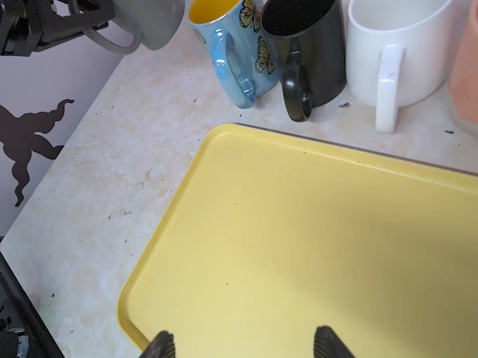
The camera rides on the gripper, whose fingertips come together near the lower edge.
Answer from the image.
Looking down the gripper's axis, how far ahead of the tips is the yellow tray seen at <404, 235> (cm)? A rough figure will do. 12 centimetres
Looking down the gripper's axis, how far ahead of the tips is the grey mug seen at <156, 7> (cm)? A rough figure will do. 28 centimetres
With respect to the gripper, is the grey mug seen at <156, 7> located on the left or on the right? left
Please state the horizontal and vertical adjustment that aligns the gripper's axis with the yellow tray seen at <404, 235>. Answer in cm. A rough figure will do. right by 14 centimetres, down by 4 centimetres
